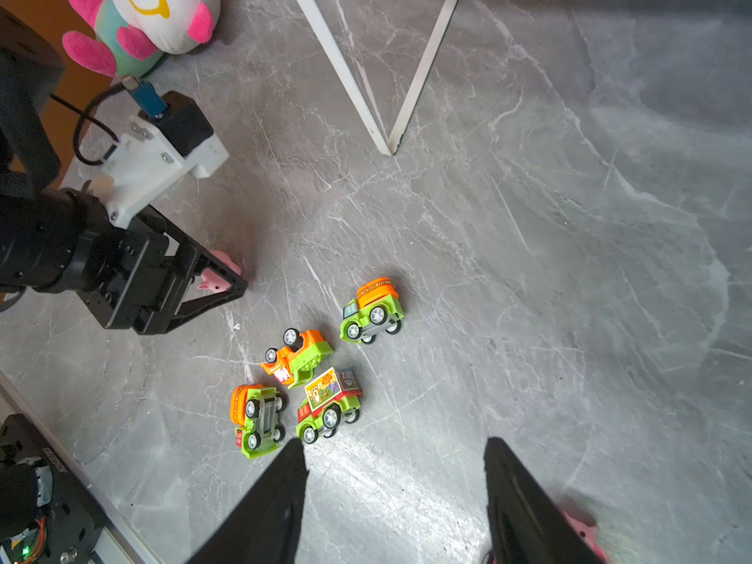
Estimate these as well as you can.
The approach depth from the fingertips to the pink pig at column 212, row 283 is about 18.6 cm.
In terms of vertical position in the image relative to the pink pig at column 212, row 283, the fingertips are further down.
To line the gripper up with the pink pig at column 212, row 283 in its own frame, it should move 16.5 cm to the left and 4.4 cm down.
